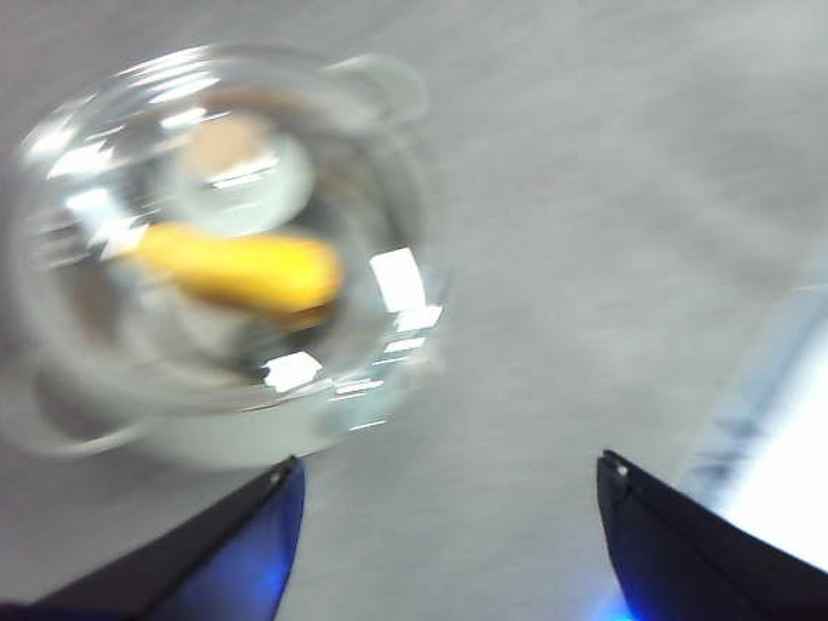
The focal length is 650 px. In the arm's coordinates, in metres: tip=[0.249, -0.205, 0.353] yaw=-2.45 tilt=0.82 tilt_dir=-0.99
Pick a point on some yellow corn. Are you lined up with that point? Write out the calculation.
Yellow corn: at (240, 269)
Going straight down, the gripper lands at: (393, 607)
Offset right in the picture: about -0.094 m
Offset up in the picture: about 0.158 m
Picture right, in the arm's axes = (cos(yaw), sin(yaw)) = (cos(-2.45), sin(-2.45)) = (-0.770, -0.638)
Picture up, in the arm's axes = (-sin(yaw), cos(yaw)) = (0.638, -0.770)
Move = offset right * picture right + offset up * picture up = -0.094 * (-0.770, -0.638) + 0.158 * (0.638, -0.770) = (0.173, -0.062) m
Goal = tip + move = (0.249, -0.205) + (0.173, -0.062) = (0.422, -0.267) m
Distance to move = sqrt(0.173^2 + (-0.062)^2) = 0.184 m
Lined up (within 0.02 m)? 0.184 >= 0.02, so no
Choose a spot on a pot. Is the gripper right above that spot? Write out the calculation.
Pot: at (212, 415)
Going straight down, the gripper lands at: (393, 607)
Offset right in the picture: about -0.102 m
Offset up in the picture: about 0.082 m
Picture right, in the arm's axes = (cos(yaw), sin(yaw)) = (cos(-2.45), sin(-2.45)) = (-0.770, -0.638)
Picture up, in the arm's axes = (-sin(yaw), cos(yaw)) = (0.638, -0.770)
Move = offset right * picture right + offset up * picture up = -0.102 * (-0.770, -0.638) + 0.082 * (0.638, -0.770) = (0.131, 0.002) m
Goal = tip + move = (0.249, -0.205) + (0.131, 0.002) = (0.380, -0.203) m
Distance to move = sqrt(0.131^2 + 0.002^2) = 0.131 m
Lined up (within 0.02 m)? 0.131 >= 0.02, so no
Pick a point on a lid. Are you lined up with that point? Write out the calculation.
Lid: at (233, 172)
Going straight down, the gripper lands at: (393, 607)
Offset right in the picture: about -0.095 m
Offset up in the picture: about 0.191 m
Picture right, in the arm's axes = (cos(yaw), sin(yaw)) = (cos(-2.45), sin(-2.45)) = (-0.770, -0.638)
Picture up, in the arm's axes = (-sin(yaw), cos(yaw)) = (0.638, -0.770)
Move = offset right * picture right + offset up * picture up = -0.095 * (-0.770, -0.638) + 0.191 * (0.638, -0.770) = (0.195, -0.086) m
Goal = tip + move = (0.249, -0.205) + (0.195, -0.086) = (0.444, -0.291) m
Distance to move = sqrt(0.195^2 + (-0.086)^2) = 0.213 m
Lined up (within 0.02 m)? 0.213 >= 0.02, so no
